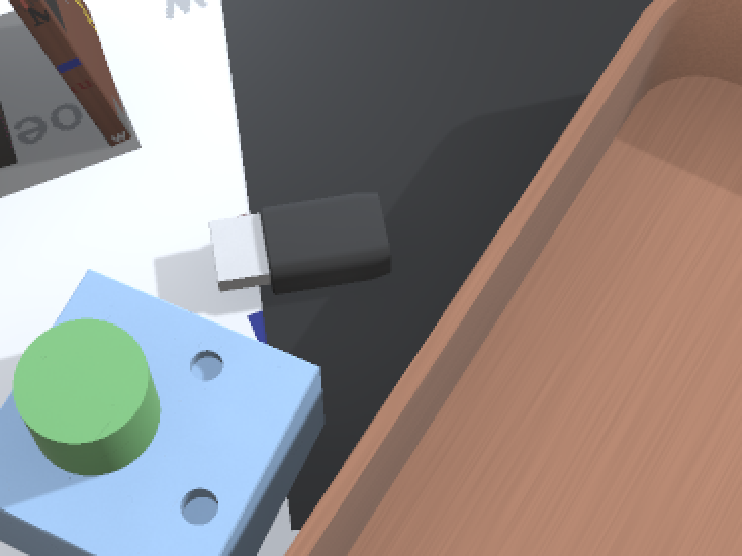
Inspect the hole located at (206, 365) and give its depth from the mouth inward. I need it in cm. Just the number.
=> 0.4
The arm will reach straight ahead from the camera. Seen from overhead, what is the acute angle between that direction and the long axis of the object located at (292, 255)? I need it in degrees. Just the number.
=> 80
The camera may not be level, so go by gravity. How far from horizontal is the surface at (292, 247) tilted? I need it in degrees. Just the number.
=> 0
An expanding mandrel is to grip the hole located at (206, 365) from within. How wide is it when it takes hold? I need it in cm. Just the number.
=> 0.9
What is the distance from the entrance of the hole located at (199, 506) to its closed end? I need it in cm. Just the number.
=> 0.6
